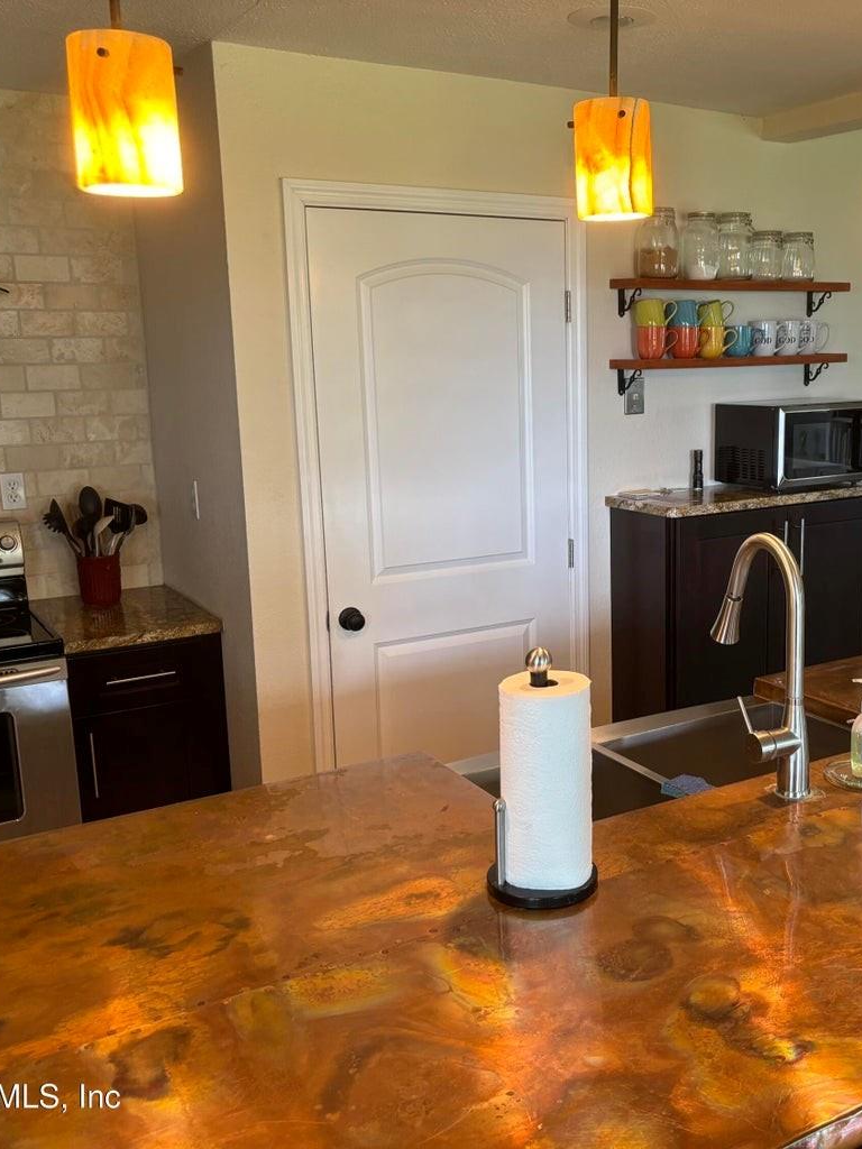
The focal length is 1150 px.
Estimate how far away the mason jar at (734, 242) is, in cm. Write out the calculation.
Edges: (733, 211), (733, 280)
Physical size ≈ 22.1 cm
Size in pixels = 280 − 211 = 69 px
Distance = focal length × physical size ÷ size in pixels = 1150 × 22.1 ÷ 69 = 368.3 cm
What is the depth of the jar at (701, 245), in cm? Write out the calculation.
Edges: (701, 211), (701, 280)
Physical size ≈ 22.0 cm
Size in pixels = 280 − 211 = 69 px
Distance = focal length × physical size ÷ size in pixels = 1150 × 22.0 ÷ 69 = 366.7 cm
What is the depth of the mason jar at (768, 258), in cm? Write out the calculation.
Edges: (766, 229), (764, 281)
Physical size ≈ 17.1 cm
Size in pixels = √((766 − 764)² + (281 − 229)²) = 52 px
Distance = focal length × physical size ÷ size in pixels = 1150 × 17.1 ÷ 52 = 378.2 cm
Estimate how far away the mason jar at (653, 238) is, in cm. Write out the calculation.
Edges: (658, 207), (658, 278)
Physical size ≈ 21.9 cm
Size in pixels = 278 − 207 = 71 px
Distance = focal length × physical size ÷ size in pixels = 1150 × 21.9 ÷ 71 = 354.7 cm
